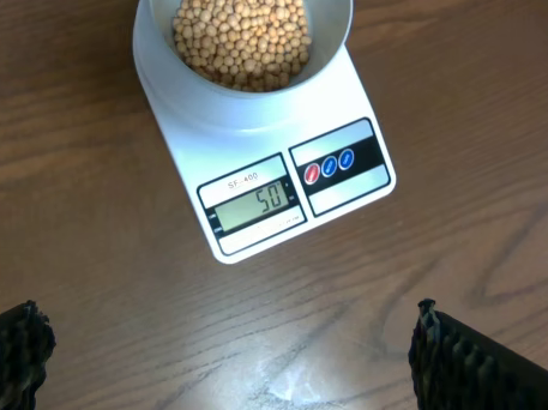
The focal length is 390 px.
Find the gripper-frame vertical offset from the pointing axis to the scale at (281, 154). Move 3 cm down.
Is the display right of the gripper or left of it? For the display, it's right.
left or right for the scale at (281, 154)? right
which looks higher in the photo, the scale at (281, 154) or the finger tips In the photo, the scale at (281, 154) appears higher than the finger tips.
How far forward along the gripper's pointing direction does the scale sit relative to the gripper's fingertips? The scale is 20 cm ahead.
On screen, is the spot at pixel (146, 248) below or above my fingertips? In the camera image, the spot at pixel (146, 248) is above the fingertips.
